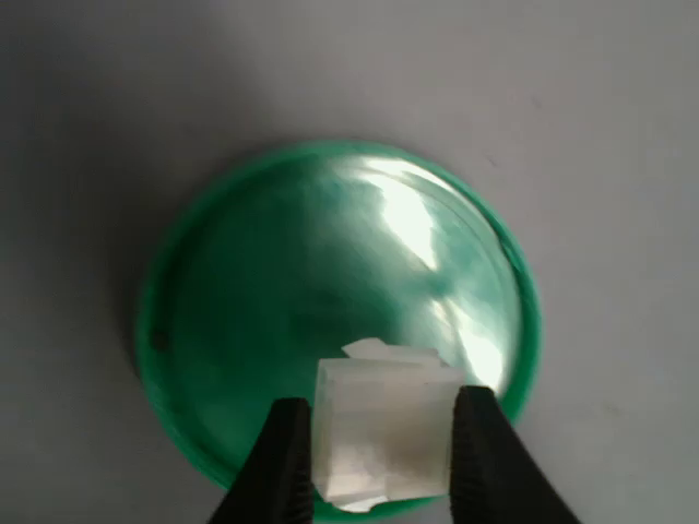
**Checking: how far is the lid seen at [272, 284] from my camera right now, in inches?**
5.7 in

**Checking: how far is the spot at [239, 102] from my camera right now, in inches?**
5.4 in

**Checking: how far is the spot at [611, 498] from my camera right now, in inches?**
6.9 in

**Checking: how far is the spot at [594, 230] from my camera right now, in inches?**
6.0 in

**Checking: how far is the spot at [243, 157] from my camera right now, in inches?**
5.5 in

